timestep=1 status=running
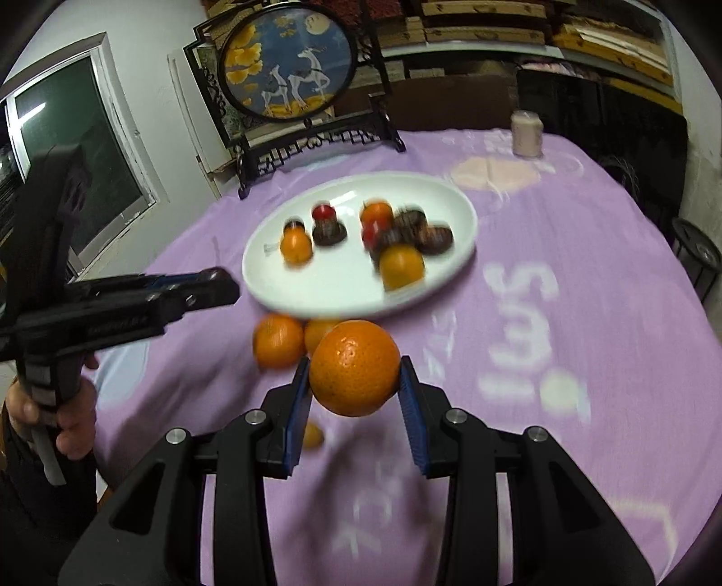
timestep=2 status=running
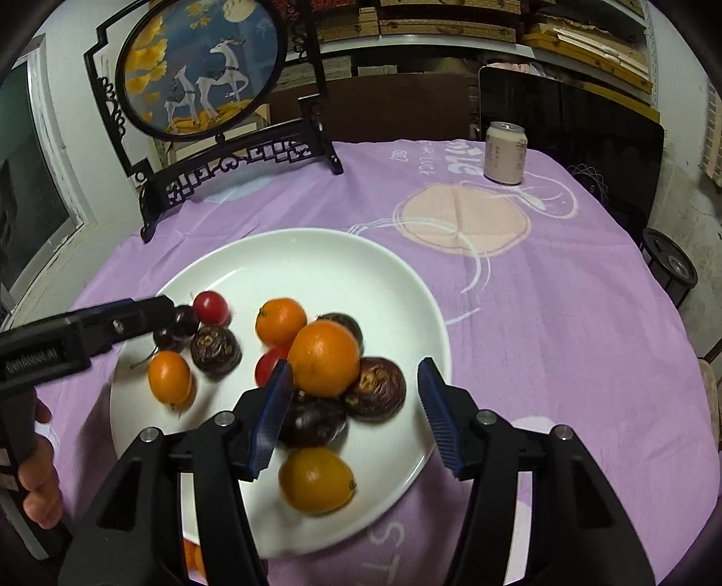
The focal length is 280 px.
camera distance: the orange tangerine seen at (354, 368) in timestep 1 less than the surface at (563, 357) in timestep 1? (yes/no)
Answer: yes
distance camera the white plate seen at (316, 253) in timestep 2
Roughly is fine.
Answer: 241 millimetres
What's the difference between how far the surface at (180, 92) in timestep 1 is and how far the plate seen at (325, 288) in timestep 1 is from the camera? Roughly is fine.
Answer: 686 millimetres
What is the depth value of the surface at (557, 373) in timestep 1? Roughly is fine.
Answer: 151 millimetres
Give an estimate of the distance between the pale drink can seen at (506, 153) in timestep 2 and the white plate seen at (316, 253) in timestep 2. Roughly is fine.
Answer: 306 millimetres
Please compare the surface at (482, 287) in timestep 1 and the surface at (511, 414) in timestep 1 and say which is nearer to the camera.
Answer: the surface at (511, 414) in timestep 1
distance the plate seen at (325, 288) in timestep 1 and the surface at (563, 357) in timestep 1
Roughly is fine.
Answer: 216 millimetres
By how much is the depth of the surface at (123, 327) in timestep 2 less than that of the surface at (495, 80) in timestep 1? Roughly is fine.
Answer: 692 millimetres
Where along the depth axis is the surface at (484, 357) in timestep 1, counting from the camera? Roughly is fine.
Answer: 180 millimetres
